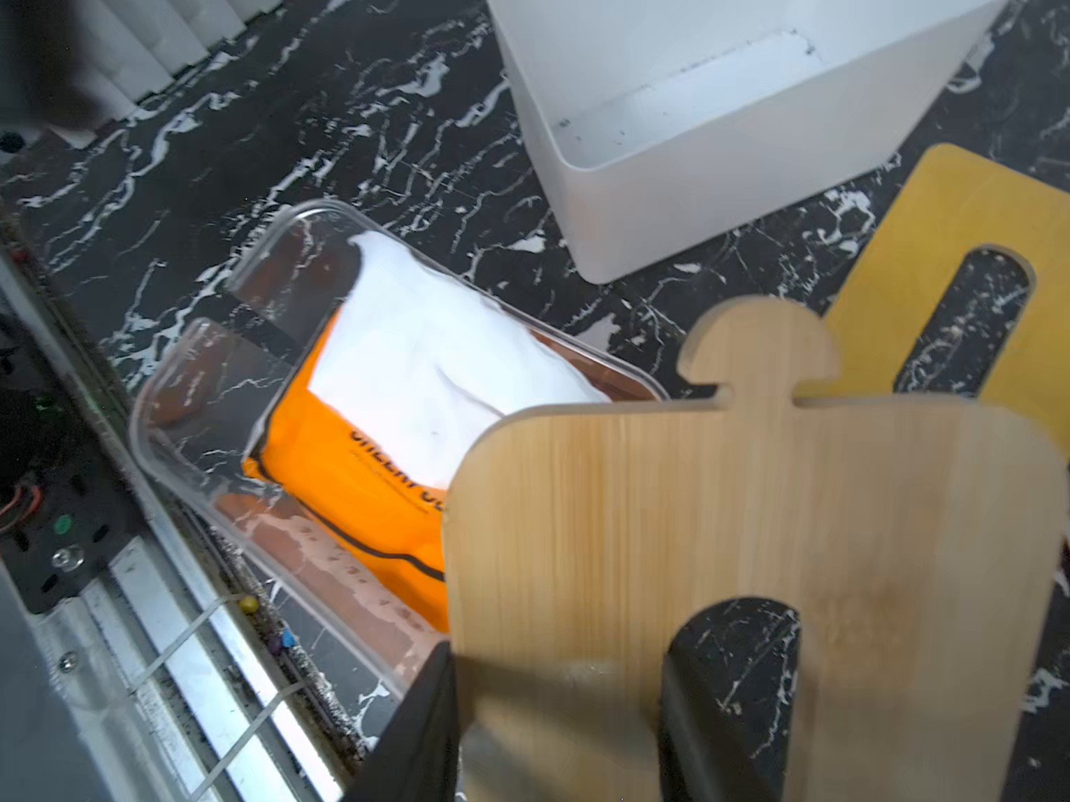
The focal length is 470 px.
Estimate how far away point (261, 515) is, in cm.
19.0
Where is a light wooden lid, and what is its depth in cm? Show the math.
Location: (758, 508)
Opposite edges: (444, 553), (1060, 553)
Size in the image = 1060 - 444 = 616 px
Real size: about 12.3 cm
Depth = focal length * real size / size in the image = 470 * 12.3 / 616 = 9.4 cm
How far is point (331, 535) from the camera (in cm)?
19.4
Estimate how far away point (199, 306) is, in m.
0.319
